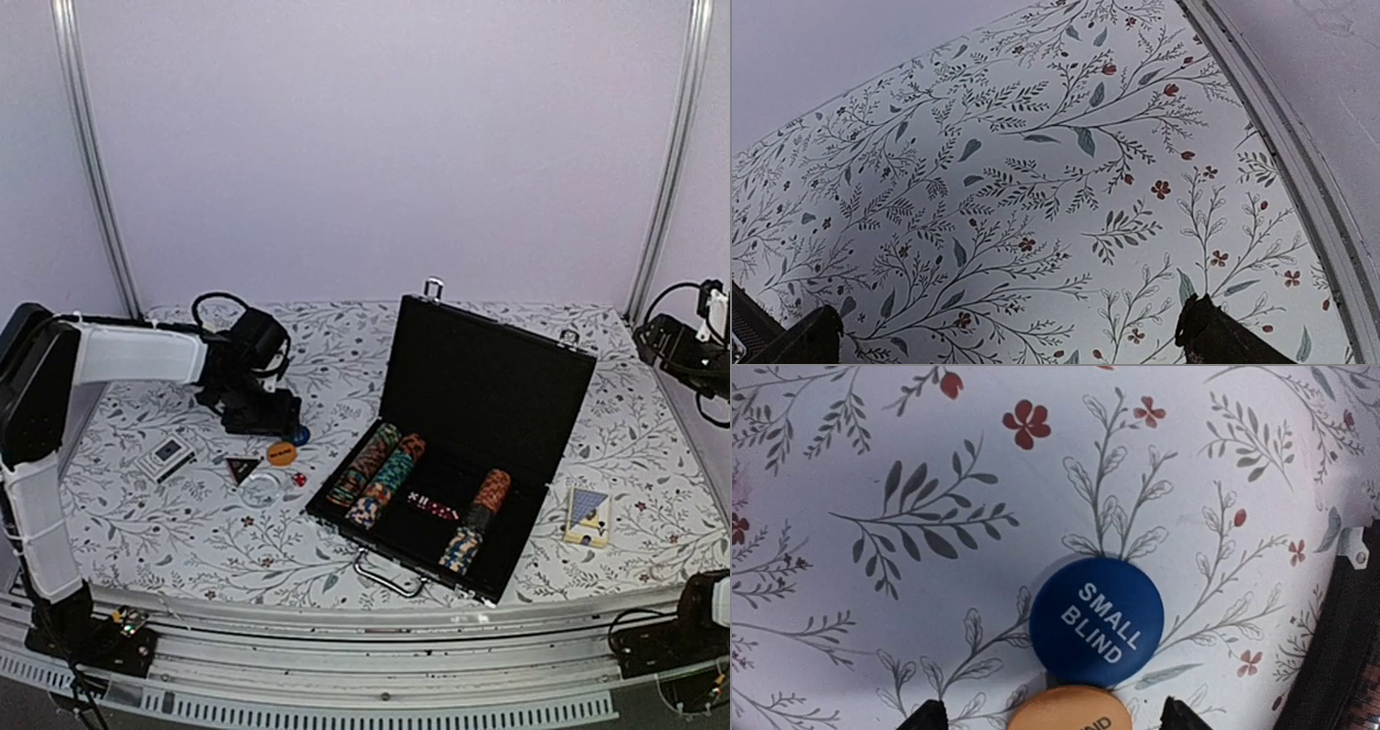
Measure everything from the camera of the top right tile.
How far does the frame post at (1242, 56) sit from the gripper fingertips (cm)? 43.8 centimeters
